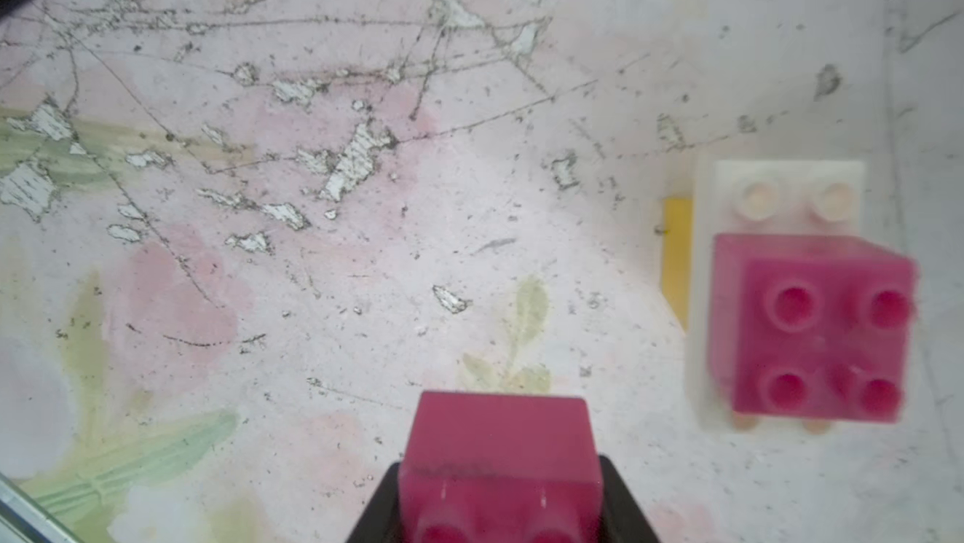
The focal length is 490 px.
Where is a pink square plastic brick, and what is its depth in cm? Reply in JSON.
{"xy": [501, 468], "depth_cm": 7.6}
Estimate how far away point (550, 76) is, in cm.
17.1
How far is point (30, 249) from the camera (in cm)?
21.2
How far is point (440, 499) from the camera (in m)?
0.07
